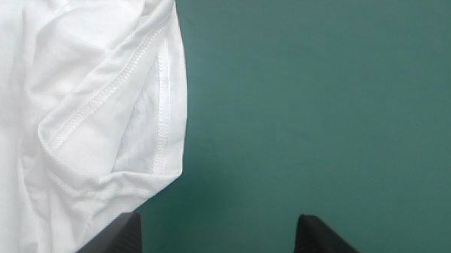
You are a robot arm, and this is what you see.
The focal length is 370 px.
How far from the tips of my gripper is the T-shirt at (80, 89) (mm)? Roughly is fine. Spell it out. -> one hundred sixty-three millimetres
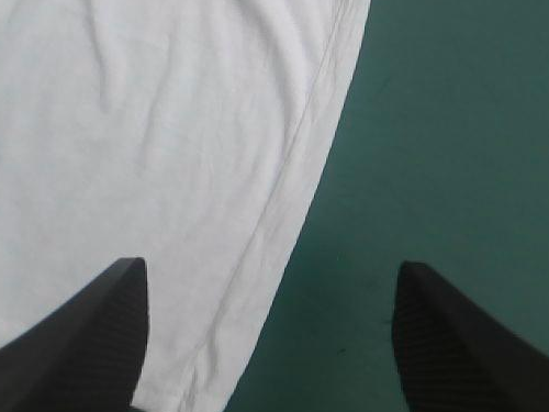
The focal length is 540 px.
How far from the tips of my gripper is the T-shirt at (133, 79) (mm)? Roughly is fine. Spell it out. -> two hundred fifty-three millimetres
